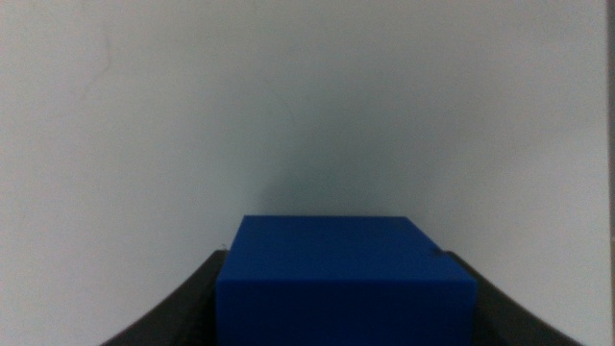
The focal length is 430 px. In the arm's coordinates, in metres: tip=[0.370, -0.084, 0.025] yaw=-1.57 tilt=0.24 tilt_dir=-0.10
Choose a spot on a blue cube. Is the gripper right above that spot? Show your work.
Blue cube: at (343, 279)
Spot straight below the gripper: (331, 287)
Error right in the image ≈ 0.001 m
Error up in the image ≈ 0.010 m
Image right, in the arm's axes = (cos(yaw), sin(yaw)) = (cos(-1.57), sin(-1.57)) = (0.001, -1.000)
Image up, in the arm's axes = (-sin(yaw), cos(yaw)) = (1.000, 0.001)
Move = error right × image right + error up × image up = 0.001 × (0.001, -1.000) + 0.010 × (1.000, 0.001) = (0.010, -0.001) m
New position = tip + move = (0.370, -0.084) + (0.010, -0.001) = (0.380, -0.085) m
Length of the move = √(0.010² + (-0.001)²) = 0.010 m
Lined up (within 0.02 m)? 0.010 < 0.02, so yes
